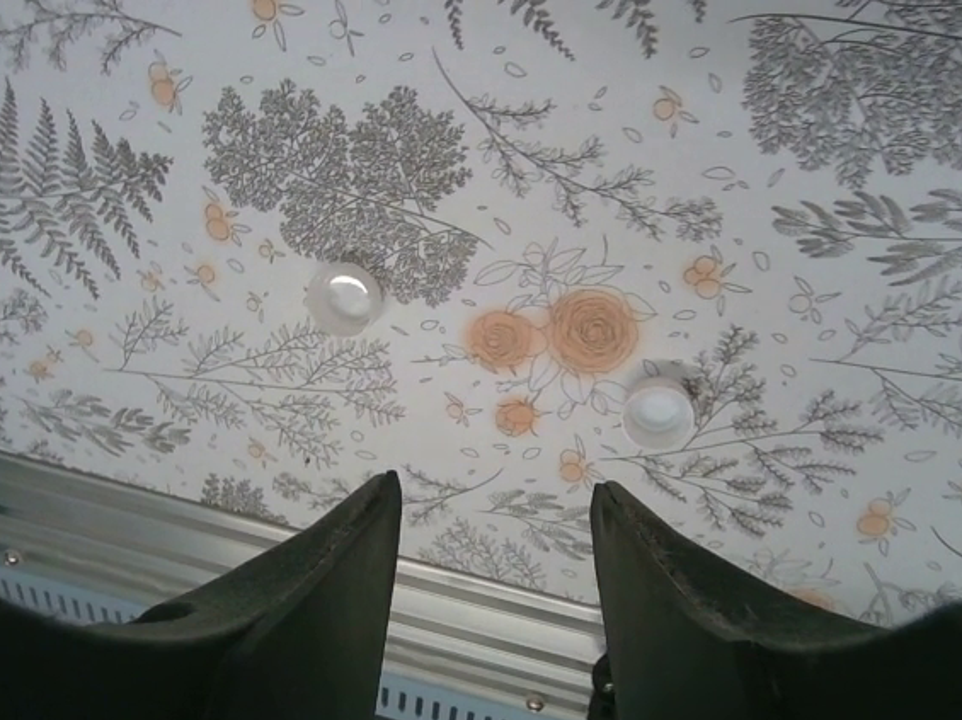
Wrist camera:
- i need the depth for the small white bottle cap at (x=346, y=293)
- 30.9 centimetres
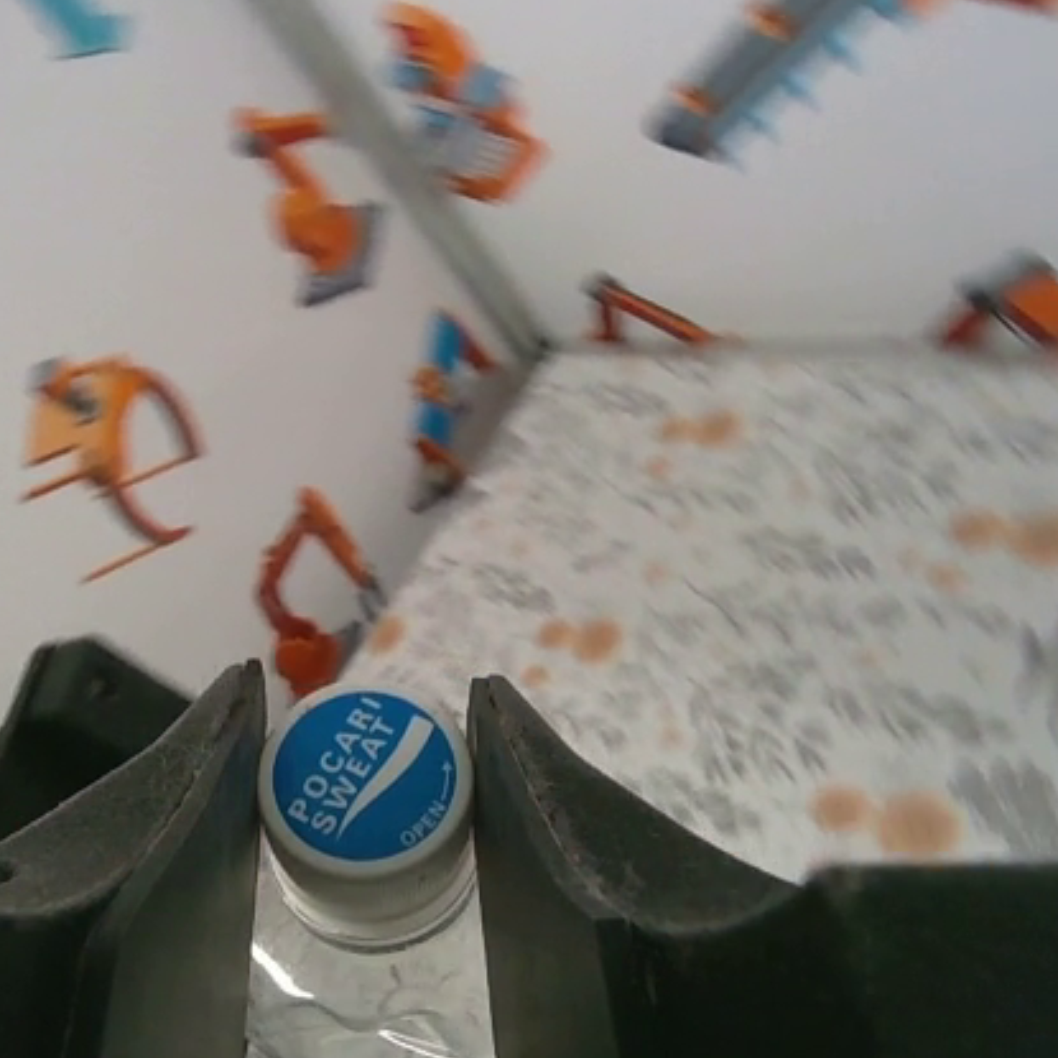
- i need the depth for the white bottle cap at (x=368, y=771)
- 13.0 centimetres
